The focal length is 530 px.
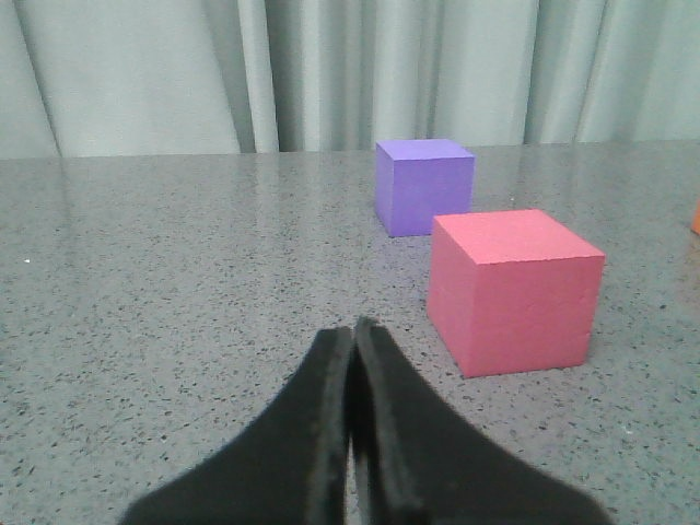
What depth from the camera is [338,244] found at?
390 millimetres

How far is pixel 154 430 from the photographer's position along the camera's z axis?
0.719ft

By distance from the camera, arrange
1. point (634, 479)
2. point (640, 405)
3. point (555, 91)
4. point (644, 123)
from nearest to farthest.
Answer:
point (634, 479) → point (640, 405) → point (555, 91) → point (644, 123)

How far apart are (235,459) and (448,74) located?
2.128 feet

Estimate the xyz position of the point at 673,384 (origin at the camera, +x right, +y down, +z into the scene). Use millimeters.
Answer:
(147, 67, 247)

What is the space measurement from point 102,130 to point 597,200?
0.521 metres

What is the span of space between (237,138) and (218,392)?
0.449 metres

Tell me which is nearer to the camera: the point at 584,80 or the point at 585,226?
the point at 585,226

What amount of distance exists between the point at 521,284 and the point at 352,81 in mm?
488

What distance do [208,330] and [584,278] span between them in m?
0.188

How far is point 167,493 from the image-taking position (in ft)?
0.198

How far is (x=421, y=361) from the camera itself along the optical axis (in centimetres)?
26.1

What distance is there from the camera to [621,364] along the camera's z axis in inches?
10.23

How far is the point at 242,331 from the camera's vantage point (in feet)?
0.933

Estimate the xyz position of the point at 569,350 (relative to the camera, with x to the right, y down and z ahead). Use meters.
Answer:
(0.103, 0.053, 0.254)

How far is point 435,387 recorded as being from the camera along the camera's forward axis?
244 mm

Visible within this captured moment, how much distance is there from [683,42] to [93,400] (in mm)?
762

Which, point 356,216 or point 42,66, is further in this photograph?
point 42,66

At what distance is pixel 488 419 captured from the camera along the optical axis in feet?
0.739

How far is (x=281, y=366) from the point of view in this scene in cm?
25.7

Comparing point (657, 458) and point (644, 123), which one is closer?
point (657, 458)

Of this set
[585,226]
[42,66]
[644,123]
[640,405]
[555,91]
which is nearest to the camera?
[640,405]

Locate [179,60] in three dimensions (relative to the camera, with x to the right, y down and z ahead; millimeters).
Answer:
(-185, -192, 585)
